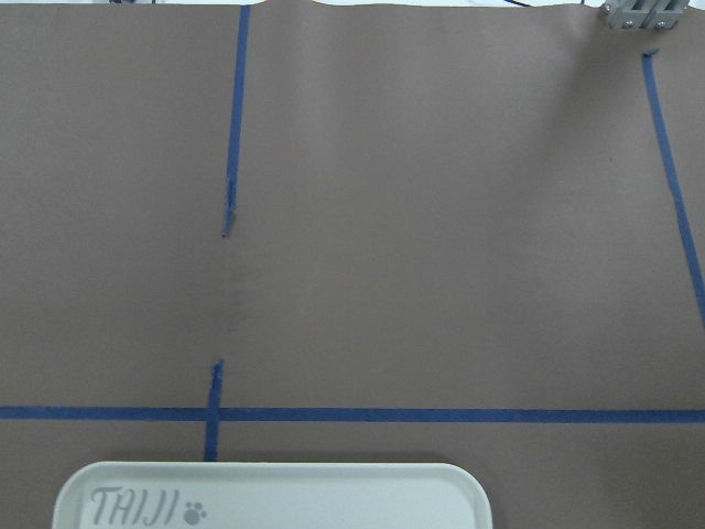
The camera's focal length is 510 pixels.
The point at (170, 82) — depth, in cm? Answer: Approximately 49.2 cm.
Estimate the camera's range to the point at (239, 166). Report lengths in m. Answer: Approximately 0.462 m.
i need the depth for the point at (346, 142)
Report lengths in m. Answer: Approximately 0.470 m.
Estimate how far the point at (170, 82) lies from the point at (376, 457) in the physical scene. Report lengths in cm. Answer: Approximately 38.9 cm.
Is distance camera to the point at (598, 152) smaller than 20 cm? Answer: No.
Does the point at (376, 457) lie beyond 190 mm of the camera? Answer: Yes.
